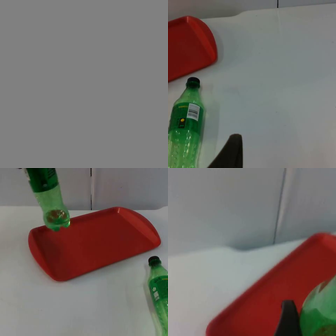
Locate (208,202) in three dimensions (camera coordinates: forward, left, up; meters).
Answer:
(0.403, 0.079, 0.091)

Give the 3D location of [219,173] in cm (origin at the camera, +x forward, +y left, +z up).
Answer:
(36.6, 5.4, 13.0)

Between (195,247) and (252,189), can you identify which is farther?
(195,247)

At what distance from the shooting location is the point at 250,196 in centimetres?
41.8

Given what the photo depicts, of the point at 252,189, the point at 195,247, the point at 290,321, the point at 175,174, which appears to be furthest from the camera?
the point at 195,247

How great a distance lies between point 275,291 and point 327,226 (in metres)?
0.241

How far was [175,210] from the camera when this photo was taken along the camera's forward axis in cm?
39.7

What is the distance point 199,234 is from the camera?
0.456 m

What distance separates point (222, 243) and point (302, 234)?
8.28 inches

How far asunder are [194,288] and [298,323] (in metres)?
0.390

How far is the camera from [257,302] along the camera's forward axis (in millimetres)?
426

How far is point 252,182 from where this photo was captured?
0.396 m

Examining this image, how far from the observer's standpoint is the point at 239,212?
1.443 ft

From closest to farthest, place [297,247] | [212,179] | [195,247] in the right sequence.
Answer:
[212,179]
[195,247]
[297,247]

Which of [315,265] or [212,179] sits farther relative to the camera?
[315,265]

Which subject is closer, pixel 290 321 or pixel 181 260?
pixel 290 321

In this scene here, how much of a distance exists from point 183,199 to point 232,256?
173mm

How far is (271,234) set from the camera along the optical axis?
0.519 meters

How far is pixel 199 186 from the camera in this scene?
0.374m

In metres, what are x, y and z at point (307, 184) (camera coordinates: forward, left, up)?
(0.435, -0.113, 0.137)

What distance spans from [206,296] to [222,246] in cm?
12.3

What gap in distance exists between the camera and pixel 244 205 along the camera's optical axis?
430 mm

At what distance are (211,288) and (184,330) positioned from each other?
0.310 ft
